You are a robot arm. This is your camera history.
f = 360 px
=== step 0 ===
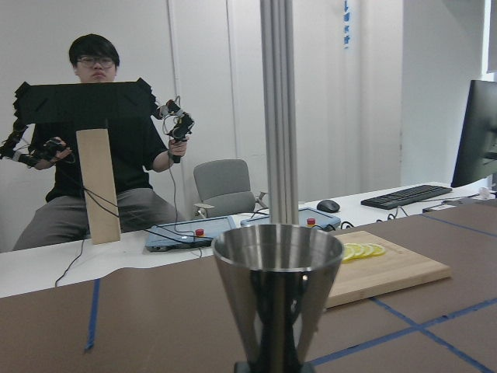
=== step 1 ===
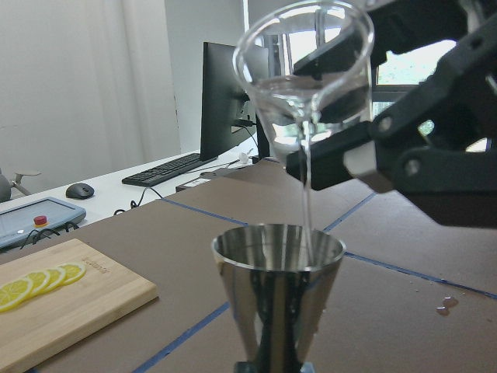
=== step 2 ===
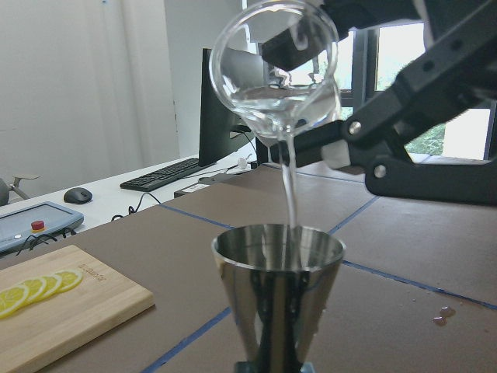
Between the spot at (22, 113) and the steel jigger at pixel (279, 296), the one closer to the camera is the steel jigger at pixel (279, 296).
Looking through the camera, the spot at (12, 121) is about 89.0 inches away.
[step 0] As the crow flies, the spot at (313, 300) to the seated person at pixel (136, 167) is 64.6 inches.
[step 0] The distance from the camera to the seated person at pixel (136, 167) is 66.8 inches.
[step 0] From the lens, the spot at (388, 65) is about 97.7 inches away.
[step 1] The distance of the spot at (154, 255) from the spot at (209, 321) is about 7.9 inches.
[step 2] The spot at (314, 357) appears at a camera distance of 14.8 inches.
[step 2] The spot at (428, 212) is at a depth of 28.8 inches.
